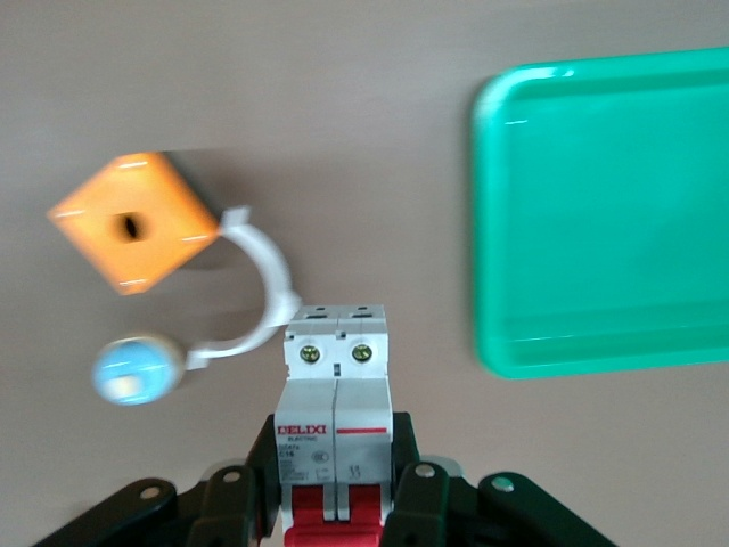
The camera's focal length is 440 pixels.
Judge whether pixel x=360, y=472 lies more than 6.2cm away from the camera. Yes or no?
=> Yes.
